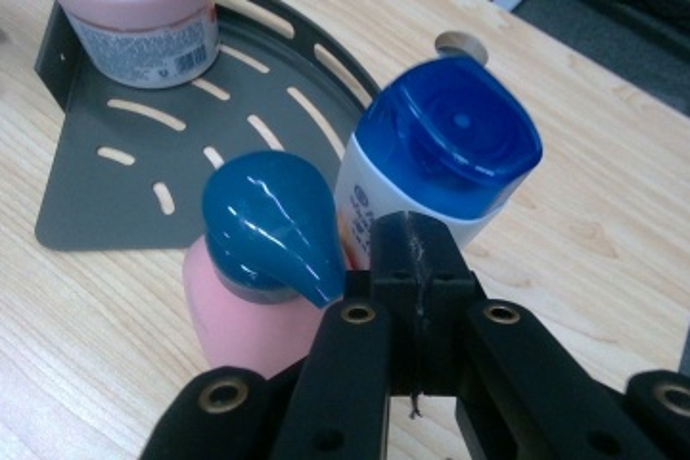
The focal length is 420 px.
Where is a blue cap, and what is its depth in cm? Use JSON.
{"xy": [449, 135], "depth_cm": 10.3}
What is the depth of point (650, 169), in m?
0.34
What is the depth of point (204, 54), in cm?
29.5
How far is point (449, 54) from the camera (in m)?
0.38
